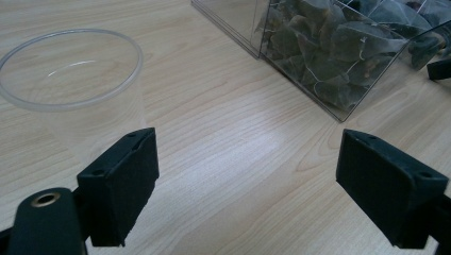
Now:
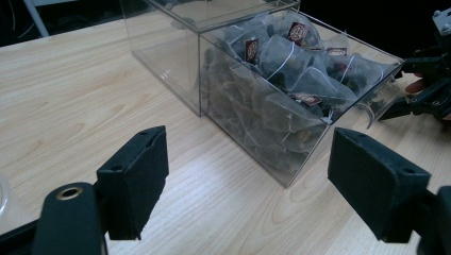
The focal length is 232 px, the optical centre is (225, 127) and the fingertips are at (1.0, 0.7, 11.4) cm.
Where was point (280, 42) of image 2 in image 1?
out of view
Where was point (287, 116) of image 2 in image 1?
[361, 40]
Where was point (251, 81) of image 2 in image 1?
[326, 9]
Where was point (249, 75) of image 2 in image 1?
[324, 3]
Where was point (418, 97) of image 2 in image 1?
out of view
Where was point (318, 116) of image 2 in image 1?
[396, 37]
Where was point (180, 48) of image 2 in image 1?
out of view
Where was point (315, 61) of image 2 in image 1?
out of view
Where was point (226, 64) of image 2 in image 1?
out of view
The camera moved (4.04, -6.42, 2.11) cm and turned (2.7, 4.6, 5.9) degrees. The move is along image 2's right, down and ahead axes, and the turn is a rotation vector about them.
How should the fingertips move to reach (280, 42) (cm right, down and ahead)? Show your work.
In image 1: out of view, so can't triangulate
Depth ≈ 19.6 cm
Right of the camera = (x - centre x) · depth / focal length = (280 - 225) · 19.6 / 232 = 4.6 cm
Down from the camera = (y - centre y) · depth / focal length = (42 - 127) · 19.6 / 232 = -7.2 cm
Offset = (right, down, depth) - fingertips = (4.6, -7.2, 19.6) - (1.0, 0.7, 11.4) = (3.6, -7.9, 8.2) cm
Between the fingers? no
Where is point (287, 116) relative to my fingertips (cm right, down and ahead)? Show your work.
In image 1: (361, 40)
Lens distortion: small
With the camera's turn undone = (361, 40) rotated by (-2.7, -4.6, -5.9) degrees = (327, 44)
Parallax in y = 44 - 116 = -72 px
Pixels from centre = 44 - 127 = -83 px
Depth = (focal length · move down - pixels from centre · move ahead) / parallax = (232 · (-6.42) - (-83) · 2.11) / (-72) = (-1489.44 - (-175.13)) / (-72) = -1314.31 / (-72) = 18.3 cm
Right of the camera = (x - centre x) · depth / focal length = (287 - 225) · 18.3 / 232 = 4.9 cm
Down from the camera = (y - centre y) · depth / focal length = (116 - 127) · 18.3 / 232 = -0.9 cm
Offset = (right, down, depth) - fingertips = (4.9, -0.9, 18.3) - (1.0, 0.7, 11.4) = (3.9, -1.6, 6.9) cm
Between the fingers? no
